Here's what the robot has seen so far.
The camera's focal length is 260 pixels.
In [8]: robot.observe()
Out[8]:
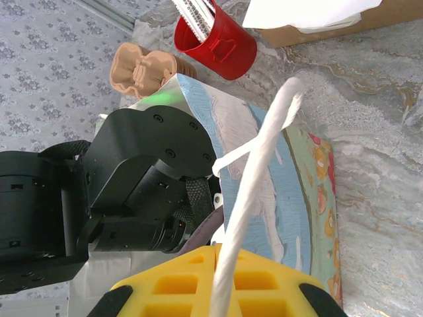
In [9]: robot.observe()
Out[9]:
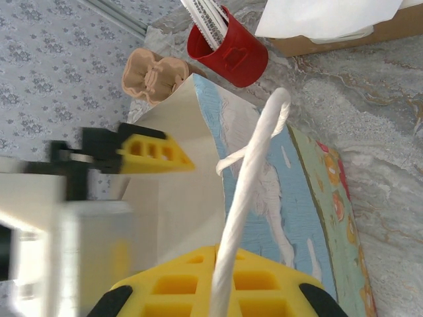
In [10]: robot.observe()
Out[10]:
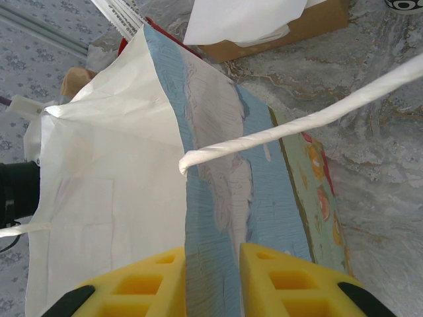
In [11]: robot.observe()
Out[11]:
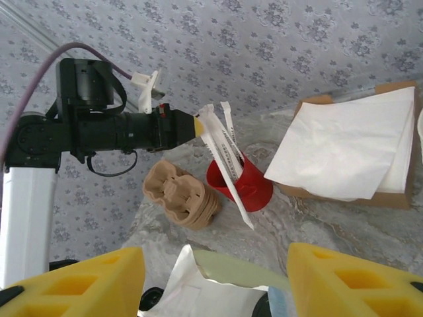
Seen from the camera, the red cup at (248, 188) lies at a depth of 0.495 m.
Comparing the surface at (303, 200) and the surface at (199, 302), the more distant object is the surface at (303, 200).
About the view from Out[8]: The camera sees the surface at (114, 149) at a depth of 0.131 m.
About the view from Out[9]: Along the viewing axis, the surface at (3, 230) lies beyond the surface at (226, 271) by 0.069 m.
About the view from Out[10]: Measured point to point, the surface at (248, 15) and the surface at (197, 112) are 0.323 m apart.
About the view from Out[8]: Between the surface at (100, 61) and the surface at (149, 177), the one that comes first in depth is the surface at (149, 177).
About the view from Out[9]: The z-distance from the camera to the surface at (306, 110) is 0.400 m.
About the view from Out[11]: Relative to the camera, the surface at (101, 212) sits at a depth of 0.839 m.
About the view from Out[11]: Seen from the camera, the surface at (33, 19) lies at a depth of 0.705 m.
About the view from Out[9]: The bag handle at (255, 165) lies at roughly 0.056 m from the camera.
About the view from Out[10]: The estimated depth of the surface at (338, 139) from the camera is 0.308 m.
